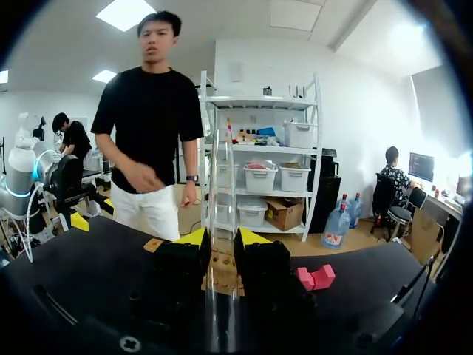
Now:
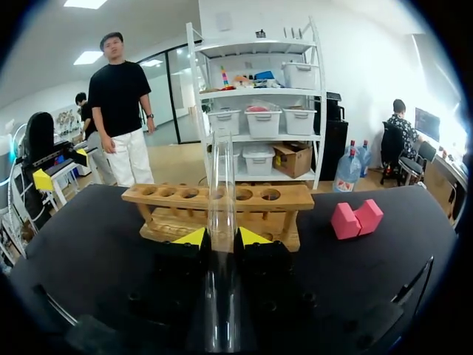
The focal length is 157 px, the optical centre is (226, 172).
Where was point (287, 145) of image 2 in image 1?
[280, 200]
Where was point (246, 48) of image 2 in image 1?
[252, 103]
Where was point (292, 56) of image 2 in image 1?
[294, 113]
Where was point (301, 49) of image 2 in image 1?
[303, 107]
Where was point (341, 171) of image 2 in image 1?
[330, 225]
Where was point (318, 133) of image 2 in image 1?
[310, 190]
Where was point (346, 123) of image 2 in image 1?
[339, 179]
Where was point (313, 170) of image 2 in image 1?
[303, 223]
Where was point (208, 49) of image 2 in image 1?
[218, 101]
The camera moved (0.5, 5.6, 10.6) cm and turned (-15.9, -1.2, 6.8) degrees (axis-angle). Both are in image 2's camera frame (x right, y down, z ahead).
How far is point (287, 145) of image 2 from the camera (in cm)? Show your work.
Same point in image 1: (280, 200)
Lens distortion: small
Corrected for the turn = (280, 200) rotated by (15.9, 1.2, -6.8) degrees = (284, 149)
Disparity in y = 149 − 145 = 4 px, too small to triangulate
Estimated depth ≈ 149.4 cm
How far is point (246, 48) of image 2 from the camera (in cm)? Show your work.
Same point in image 1: (252, 103)
Lens distortion: too large to triangulate
Estimated depth ≈ 116.8 cm
